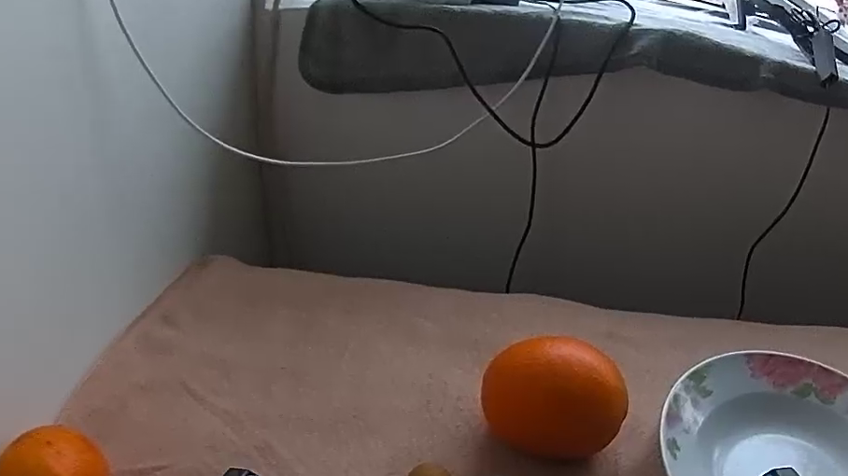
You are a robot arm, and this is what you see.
A crop window starts centred on the image; to bring it closer to the large orange located at [556, 400], should it slide right or left?
=> right
Would turning the camera left reduce the error in centring the flowered plate located at [742, 417]?
=> no
